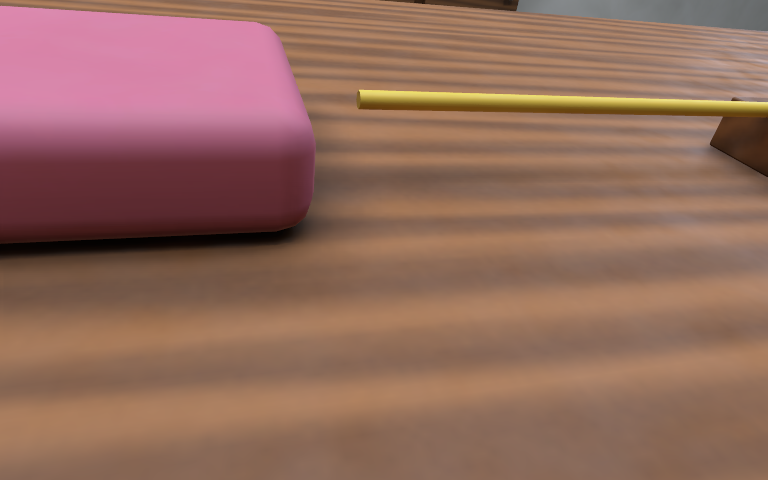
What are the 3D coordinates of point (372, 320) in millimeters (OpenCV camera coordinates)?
(-4, 31, 199)

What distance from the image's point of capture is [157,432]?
0.149m

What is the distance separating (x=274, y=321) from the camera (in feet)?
0.631

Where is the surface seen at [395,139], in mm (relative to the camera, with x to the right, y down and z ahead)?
(8, -68, 348)

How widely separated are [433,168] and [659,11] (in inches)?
181.72

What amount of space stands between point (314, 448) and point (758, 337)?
191mm

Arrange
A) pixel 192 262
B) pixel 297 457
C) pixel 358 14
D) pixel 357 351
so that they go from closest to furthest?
pixel 297 457, pixel 357 351, pixel 192 262, pixel 358 14

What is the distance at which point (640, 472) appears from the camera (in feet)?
0.515

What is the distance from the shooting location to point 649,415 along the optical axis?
17.6cm

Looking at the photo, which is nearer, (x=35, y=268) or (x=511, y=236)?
(x=35, y=268)

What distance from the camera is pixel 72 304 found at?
18.8cm

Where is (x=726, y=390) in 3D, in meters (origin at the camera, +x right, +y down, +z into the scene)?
(0.126, 0.055, 0.190)

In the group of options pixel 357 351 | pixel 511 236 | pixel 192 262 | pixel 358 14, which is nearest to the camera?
pixel 357 351

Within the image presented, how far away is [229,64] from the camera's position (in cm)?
24.8

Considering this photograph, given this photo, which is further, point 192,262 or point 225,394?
point 192,262

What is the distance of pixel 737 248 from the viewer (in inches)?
10.97

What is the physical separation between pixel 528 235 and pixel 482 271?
0.150 feet

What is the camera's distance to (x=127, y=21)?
0.291 metres

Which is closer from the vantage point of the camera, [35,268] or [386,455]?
[386,455]

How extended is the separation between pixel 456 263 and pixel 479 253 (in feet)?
0.052

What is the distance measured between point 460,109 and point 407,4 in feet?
1.896

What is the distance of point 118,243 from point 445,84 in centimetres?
33.1

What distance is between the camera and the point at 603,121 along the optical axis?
43.1cm
